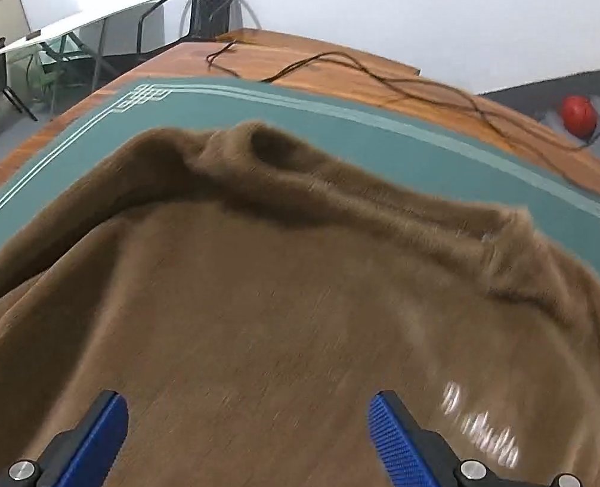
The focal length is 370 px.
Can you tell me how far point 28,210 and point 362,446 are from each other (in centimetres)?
36.6

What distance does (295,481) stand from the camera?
0.149m

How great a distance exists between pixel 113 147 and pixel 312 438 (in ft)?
1.191

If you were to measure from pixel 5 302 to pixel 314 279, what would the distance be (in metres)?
0.208

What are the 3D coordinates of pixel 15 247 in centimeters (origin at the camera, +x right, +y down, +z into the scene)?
(-19.3, -0.4, 19.8)

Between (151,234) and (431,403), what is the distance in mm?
218

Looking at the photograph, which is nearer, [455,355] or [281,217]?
[455,355]

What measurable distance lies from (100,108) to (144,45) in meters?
2.009

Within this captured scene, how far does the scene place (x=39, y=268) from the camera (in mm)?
210

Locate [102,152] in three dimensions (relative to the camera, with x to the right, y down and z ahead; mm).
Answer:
(-217, -111, 365)

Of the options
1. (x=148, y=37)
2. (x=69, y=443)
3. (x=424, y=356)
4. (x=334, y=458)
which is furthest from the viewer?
(x=148, y=37)

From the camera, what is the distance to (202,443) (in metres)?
0.159

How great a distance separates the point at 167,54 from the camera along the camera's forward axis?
604 millimetres

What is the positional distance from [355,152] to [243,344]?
9.27 inches

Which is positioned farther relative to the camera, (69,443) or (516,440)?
(516,440)

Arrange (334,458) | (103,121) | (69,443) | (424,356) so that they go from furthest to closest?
(103,121), (424,356), (334,458), (69,443)

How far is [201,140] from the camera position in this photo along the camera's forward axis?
25.8 cm

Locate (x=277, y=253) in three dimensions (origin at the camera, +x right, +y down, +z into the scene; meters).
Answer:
(-0.015, 0.007, 0.246)

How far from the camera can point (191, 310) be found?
0.213 metres

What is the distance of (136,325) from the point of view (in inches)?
8.03

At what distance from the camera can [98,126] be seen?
1.346 ft

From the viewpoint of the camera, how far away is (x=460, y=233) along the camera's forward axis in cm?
24.2

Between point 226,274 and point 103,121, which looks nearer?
point 226,274
